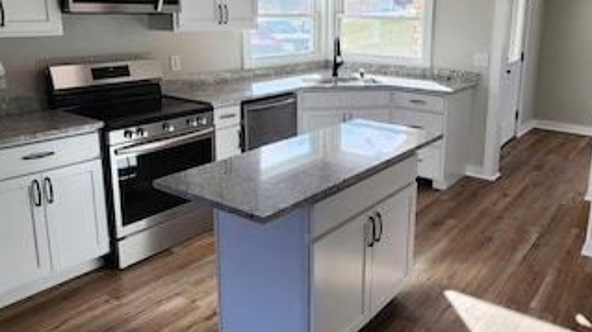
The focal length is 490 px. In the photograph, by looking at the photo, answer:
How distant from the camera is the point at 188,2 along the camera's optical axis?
11.2 ft

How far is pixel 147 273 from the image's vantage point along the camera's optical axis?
10.3 feet

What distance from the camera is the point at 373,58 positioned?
15.9 feet

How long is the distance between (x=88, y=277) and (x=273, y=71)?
2.33 metres

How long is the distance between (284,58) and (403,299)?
2.74m

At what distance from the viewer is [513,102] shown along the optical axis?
216 inches

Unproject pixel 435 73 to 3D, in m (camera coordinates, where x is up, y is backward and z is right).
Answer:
(0.88, -4.42, 1.32)

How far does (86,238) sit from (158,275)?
450 millimetres

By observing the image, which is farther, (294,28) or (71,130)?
(294,28)

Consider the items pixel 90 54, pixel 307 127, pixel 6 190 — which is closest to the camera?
pixel 6 190

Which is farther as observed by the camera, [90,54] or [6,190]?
[90,54]

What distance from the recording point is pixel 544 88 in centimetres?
606

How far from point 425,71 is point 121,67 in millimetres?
2628

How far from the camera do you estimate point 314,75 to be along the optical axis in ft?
15.6

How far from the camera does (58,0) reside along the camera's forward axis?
286cm

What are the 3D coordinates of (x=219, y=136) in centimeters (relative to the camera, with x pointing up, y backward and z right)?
(22, -341, -49)

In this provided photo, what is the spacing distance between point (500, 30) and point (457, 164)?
4.07 feet

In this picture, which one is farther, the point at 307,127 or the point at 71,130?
the point at 307,127

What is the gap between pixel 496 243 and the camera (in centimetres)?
327

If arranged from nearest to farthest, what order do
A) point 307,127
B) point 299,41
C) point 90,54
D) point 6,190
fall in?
point 6,190 < point 90,54 < point 307,127 < point 299,41

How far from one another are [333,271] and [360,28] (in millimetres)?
3412

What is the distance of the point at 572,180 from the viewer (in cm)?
435

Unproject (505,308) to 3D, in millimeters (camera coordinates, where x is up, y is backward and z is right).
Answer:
(-756, -2600, 1129)
